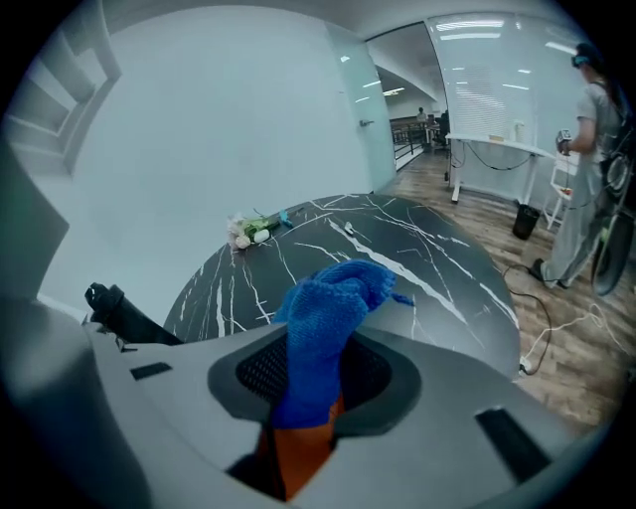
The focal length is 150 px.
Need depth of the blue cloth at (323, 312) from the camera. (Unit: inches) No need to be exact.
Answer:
2 in or so.
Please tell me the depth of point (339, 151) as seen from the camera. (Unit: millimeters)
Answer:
Looks like 1370 mm.
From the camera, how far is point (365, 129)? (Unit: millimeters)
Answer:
I'd say 1503 mm.
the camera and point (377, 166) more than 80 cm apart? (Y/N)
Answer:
Y
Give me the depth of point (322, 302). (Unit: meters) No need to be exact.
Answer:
0.06 m or so.
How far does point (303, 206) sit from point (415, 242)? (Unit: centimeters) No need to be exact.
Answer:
Somewhere around 45 cm.
